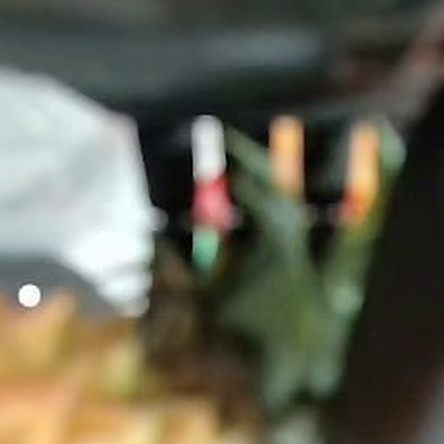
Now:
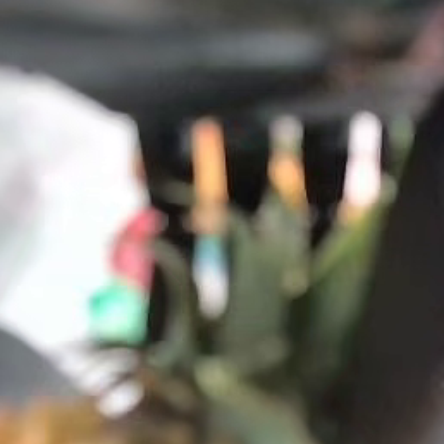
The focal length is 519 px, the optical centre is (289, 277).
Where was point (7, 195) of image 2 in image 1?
[97, 143]
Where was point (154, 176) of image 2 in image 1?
on the gripper
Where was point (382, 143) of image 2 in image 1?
out of view
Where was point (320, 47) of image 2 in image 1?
on the gripper
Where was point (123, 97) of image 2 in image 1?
on the gripper
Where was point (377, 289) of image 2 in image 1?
on the gripper
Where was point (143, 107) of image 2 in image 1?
on the gripper
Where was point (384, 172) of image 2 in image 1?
out of view
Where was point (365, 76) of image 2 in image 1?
on the gripper
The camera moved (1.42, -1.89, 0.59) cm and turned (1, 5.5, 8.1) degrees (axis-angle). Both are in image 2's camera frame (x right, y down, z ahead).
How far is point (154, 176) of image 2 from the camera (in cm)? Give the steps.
In image 1: it moves with the camera, so can't triangulate
Depth: about 11.1 cm
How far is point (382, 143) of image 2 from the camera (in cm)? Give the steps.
In image 1: out of view, so can't triangulate
Depth: about 11.2 cm
